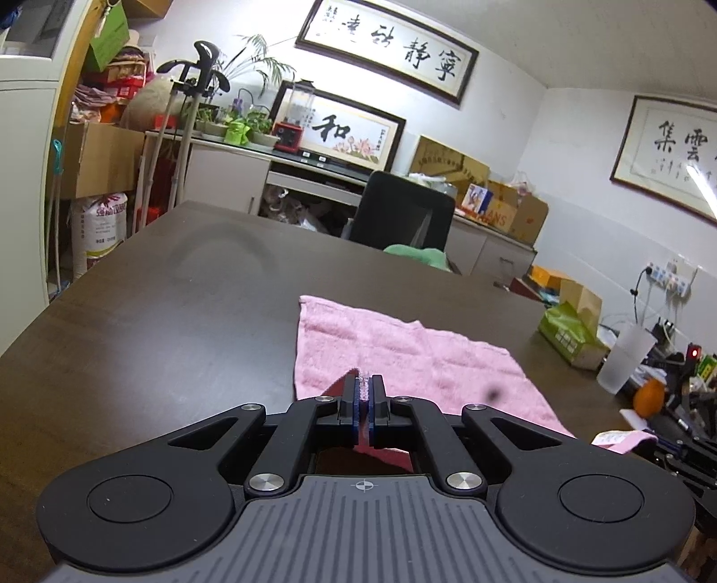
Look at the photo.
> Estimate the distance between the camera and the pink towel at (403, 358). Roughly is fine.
roughly 0.3 meters
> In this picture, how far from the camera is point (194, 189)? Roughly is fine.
roughly 1.4 meters
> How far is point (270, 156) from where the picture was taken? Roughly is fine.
roughly 1.4 meters
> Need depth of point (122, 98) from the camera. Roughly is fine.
roughly 1.3 meters
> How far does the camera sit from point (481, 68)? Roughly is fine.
roughly 1.9 meters
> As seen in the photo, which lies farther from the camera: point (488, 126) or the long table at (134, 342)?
point (488, 126)
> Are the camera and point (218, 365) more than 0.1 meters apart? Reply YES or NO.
YES
